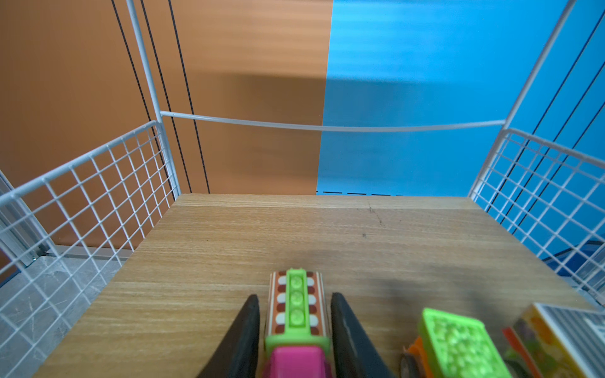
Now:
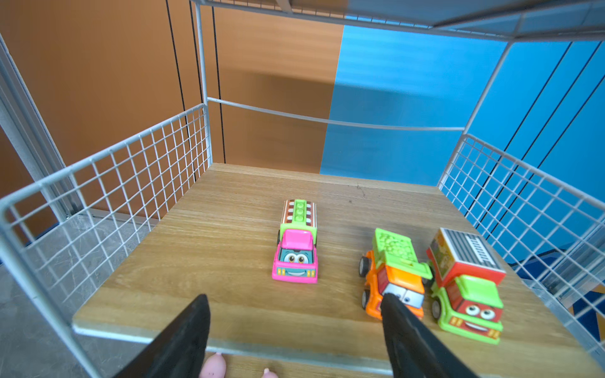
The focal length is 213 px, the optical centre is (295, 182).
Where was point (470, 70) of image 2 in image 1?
[489, 46]
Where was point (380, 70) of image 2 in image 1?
[380, 56]
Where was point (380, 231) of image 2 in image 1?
[431, 314]
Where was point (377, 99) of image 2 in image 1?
[378, 91]
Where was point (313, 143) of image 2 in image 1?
[307, 150]
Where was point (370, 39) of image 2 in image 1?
[366, 19]
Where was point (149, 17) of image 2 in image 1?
[92, 17]
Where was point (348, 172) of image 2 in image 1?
[349, 179]
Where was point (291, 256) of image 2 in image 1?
out of view
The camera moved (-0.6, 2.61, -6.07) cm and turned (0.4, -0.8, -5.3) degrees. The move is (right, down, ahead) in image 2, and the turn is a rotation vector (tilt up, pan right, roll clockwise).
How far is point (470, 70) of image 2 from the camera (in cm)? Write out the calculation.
In image 1: (489, 46)
Lens distortion: small, but non-square pixels can throw off triangulation
Depth ≈ 33.1 cm
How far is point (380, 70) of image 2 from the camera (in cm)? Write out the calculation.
In image 1: (380, 56)
Lens distortion: small, but non-square pixels can throw off triangulation
Depth ≈ 34.3 cm
